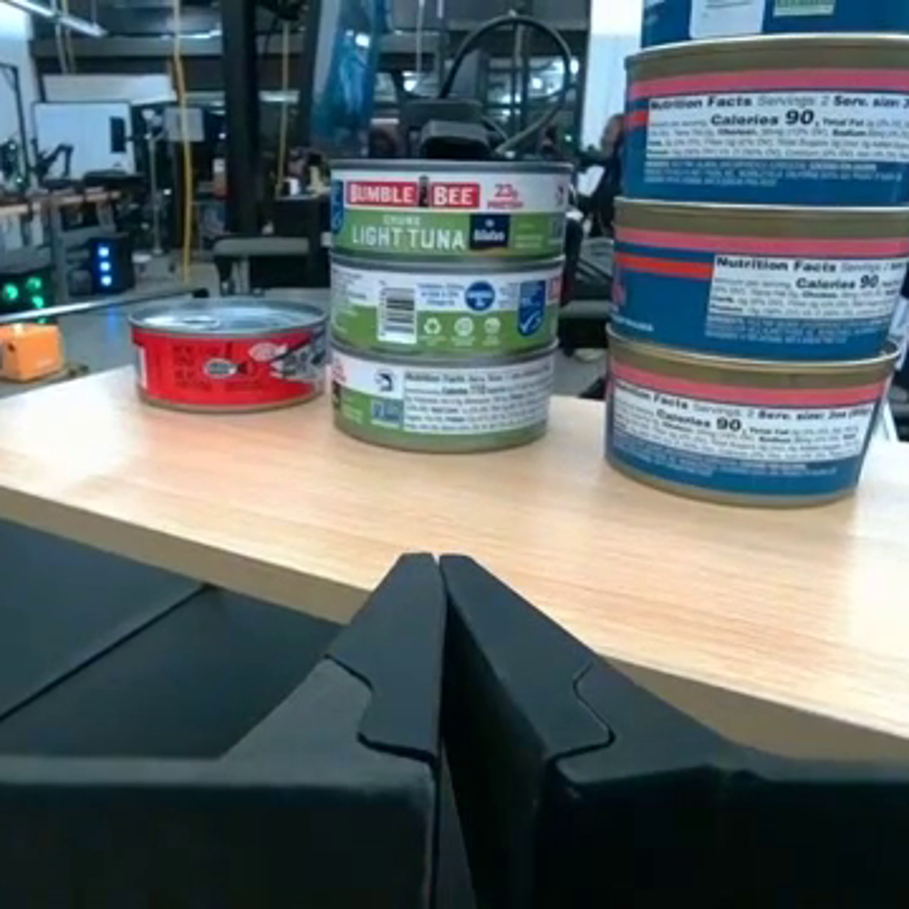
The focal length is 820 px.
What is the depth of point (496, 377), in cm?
28.0
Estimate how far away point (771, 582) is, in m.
0.197
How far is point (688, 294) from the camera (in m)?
0.229
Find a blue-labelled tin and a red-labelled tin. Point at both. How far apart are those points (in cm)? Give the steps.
Blue-labelled tin: pixel (758, 281), depth ≈ 21.9 cm
Red-labelled tin: pixel (231, 352), depth ≈ 32.6 cm
Gap across the image ≈ 15.8 cm
Depth gap = 32.6 − 21.9 = 10.7 cm
Straight-line distance = √(gap across the image² + depth gap²) = √(15.8² + 10.7²) = 19.1 cm
